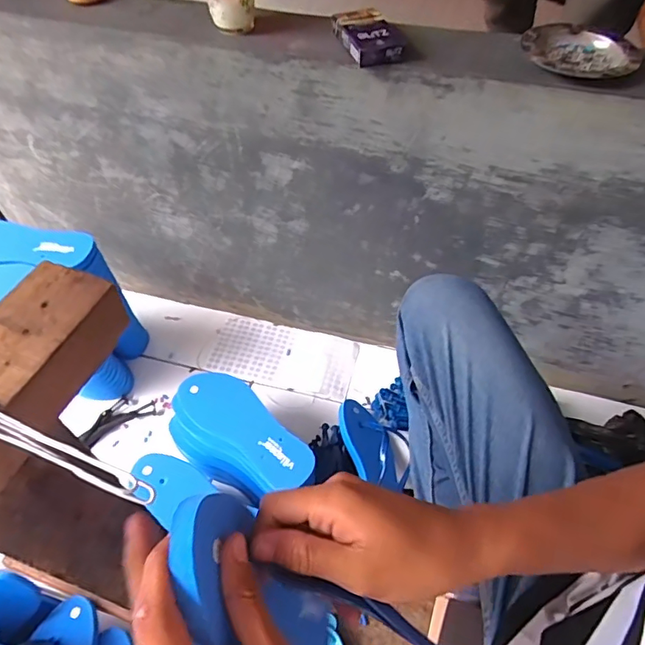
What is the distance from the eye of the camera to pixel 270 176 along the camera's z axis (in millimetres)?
685

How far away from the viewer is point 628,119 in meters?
0.484

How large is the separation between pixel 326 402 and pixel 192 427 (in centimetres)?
23.7

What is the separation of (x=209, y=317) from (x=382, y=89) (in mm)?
580

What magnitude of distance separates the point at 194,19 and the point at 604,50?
47.1 cm

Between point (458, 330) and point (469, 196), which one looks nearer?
point (458, 330)

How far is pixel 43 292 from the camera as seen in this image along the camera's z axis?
11.41 inches

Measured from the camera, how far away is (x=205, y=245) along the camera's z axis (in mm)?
850

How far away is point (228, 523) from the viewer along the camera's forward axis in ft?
0.893

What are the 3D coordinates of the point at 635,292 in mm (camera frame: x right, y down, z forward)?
(422, -40, 648)

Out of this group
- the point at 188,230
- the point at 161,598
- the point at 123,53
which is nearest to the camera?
the point at 161,598

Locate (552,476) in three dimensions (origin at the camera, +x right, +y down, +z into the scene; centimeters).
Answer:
(22.2, 14.8, 46.6)

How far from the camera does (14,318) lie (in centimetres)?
27.9

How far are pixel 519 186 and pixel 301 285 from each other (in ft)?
1.302

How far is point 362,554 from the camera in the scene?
0.875 ft

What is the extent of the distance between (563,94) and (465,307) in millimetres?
236

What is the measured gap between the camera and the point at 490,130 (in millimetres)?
540

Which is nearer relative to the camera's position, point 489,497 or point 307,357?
point 489,497

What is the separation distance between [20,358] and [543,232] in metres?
0.589

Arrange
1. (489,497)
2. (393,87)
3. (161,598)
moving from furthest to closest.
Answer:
1. (393,87)
2. (489,497)
3. (161,598)

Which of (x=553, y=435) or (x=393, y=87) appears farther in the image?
(x=393, y=87)

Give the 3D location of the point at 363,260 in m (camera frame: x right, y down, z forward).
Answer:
(0.065, -0.098, 0.763)

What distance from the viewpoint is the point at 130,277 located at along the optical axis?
3.234 feet
